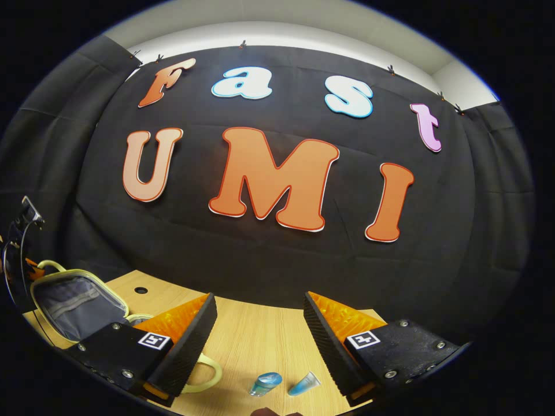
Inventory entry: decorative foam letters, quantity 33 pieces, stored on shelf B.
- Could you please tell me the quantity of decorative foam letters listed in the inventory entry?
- The inventory entry lists 33 pieces.
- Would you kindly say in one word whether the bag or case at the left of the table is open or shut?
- Open
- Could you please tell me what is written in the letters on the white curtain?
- The curtain behind the letters is actually black, and the letters read "Fast UMI".
- does the camera sit more than 300 mm from pixel <219, 129>
- Yep.
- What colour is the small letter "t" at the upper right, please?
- Light purple
- Is the table near <256, 341> more in the foreground than pixel <201, 207>?
- Yep.
